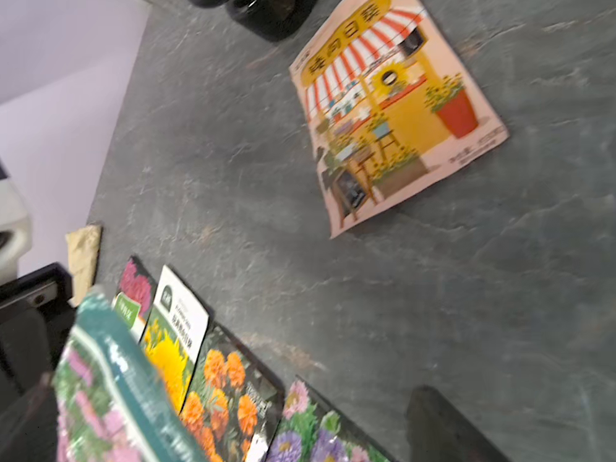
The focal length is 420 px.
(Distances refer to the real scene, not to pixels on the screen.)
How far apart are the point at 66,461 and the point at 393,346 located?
17.2cm

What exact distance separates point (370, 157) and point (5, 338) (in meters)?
0.227

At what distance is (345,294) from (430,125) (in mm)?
109

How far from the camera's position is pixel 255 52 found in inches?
16.02

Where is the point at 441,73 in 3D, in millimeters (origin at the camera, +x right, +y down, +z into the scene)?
(76, -89, 260)

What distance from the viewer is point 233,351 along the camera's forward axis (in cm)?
33.9

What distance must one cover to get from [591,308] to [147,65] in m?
0.640

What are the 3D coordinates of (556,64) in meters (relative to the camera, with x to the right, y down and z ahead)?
(0.116, -0.076, 0.220)

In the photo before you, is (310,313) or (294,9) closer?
(310,313)

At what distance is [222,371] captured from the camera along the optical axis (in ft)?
1.134

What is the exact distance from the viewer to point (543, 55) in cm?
22.4

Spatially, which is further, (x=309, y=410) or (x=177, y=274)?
(x=177, y=274)

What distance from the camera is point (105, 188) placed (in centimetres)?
65.3

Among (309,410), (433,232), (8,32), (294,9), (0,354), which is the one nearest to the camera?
(0,354)

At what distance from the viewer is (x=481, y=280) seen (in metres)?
0.228

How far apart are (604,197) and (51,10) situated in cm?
78.7

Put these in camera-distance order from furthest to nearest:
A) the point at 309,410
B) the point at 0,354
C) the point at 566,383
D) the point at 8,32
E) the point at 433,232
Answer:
the point at 8,32, the point at 309,410, the point at 433,232, the point at 566,383, the point at 0,354

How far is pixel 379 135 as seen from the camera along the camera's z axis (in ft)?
0.917

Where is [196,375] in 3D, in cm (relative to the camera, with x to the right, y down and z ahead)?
(-10.1, 11.7, 37.0)

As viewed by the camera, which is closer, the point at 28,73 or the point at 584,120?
the point at 584,120

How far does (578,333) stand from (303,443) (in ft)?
0.537

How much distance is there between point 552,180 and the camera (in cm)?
21.4

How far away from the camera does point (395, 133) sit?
272mm
